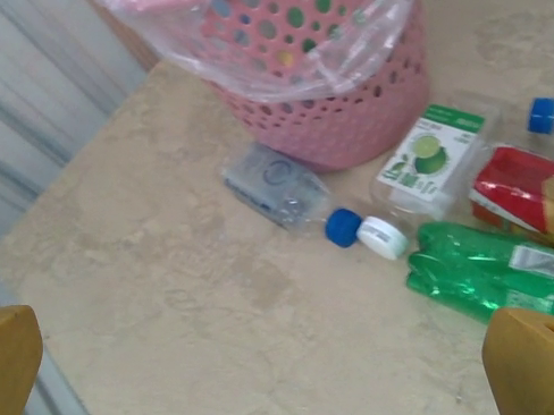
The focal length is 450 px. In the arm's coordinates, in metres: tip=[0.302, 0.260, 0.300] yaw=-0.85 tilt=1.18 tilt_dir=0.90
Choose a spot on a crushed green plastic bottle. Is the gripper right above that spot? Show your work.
Crushed green plastic bottle: at (479, 272)
Spot straight below the gripper: below the image
Error right in the image ≈ 0.062 m
Error up in the image ≈ 0.108 m
Image right, in the arm's axes = (cos(yaw), sin(yaw)) = (cos(-0.85), sin(-0.85)) = (0.660, -0.751)
Image up, in the arm's axes = (-sin(yaw), cos(yaw)) = (0.751, 0.660)
Move = error right × image right + error up × image up = 0.062 × (0.660, -0.751) + 0.108 × (0.751, 0.660) = (0.122, 0.025) m
New position = tip + move = (0.302, 0.260) + (0.122, 0.025) = (0.424, 0.285) m
Distance to move = √(0.122² + 0.025²) = 0.125 m
Lined up (within 0.02 m)? 0.125 ≥ 0.02, so no
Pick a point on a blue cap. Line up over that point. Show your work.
Blue cap: at (343, 226)
Spot straight below the gripper: below the image
Error right in the image ≈ -0.030 m
Error up in the image ≈ 0.167 m
Image right, in the arm's axes = (cos(yaw), sin(yaw)) = (cos(-0.85), sin(-0.85)) = (0.660, -0.751)
Image up, in the arm's axes = (-sin(yaw), cos(yaw)) = (0.751, 0.660)
Move = error right × image right + error up × image up = -0.030 × (0.660, -0.751) + 0.167 × (0.751, 0.660) = (0.106, 0.133) m
New position = tip + move = (0.302, 0.260) + (0.106, 0.133) = (0.408, 0.393) m
Distance to move = √(0.106² + 0.133²) = 0.170 m
Already lined up (within 0.02 m)? 0.170 ≥ 0.02, so no
